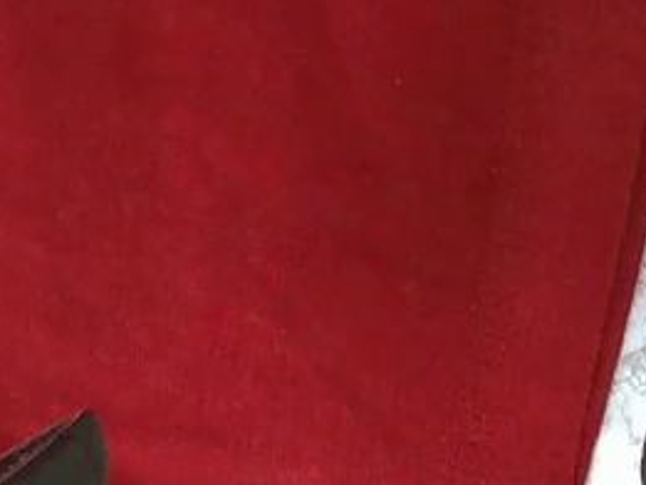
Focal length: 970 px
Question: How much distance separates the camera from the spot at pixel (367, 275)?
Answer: 0.183 m

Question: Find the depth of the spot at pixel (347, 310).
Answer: 0.187 m

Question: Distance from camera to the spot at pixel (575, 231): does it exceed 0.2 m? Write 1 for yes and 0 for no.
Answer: 0

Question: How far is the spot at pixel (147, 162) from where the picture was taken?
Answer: 0.186 m

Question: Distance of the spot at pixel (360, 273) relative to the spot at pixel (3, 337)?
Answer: 0.080 m

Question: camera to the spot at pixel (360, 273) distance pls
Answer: 0.183 m

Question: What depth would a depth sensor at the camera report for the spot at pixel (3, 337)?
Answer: 0.208 m

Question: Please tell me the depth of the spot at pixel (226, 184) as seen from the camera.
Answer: 0.183 m

